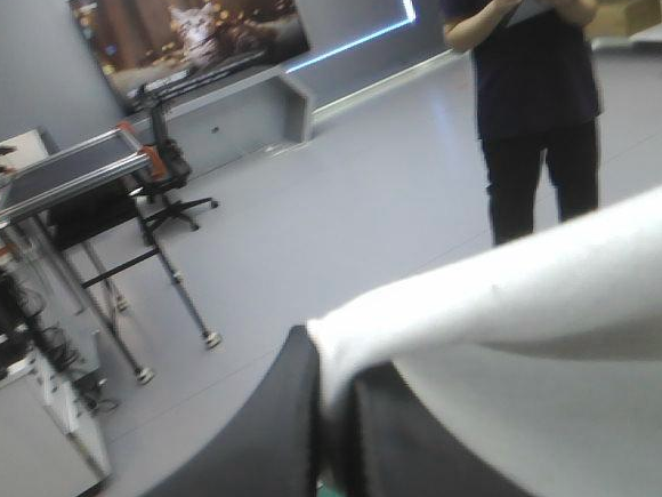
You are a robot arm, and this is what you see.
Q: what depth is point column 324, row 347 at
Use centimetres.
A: 10.4 centimetres.
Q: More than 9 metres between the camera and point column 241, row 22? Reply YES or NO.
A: NO.
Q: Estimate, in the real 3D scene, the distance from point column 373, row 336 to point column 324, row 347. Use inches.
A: 0.4 inches.
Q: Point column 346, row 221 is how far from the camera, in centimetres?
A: 352.6 centimetres.
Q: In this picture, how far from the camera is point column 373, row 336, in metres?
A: 0.103 metres.
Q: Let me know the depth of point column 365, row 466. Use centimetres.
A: 7.2 centimetres.
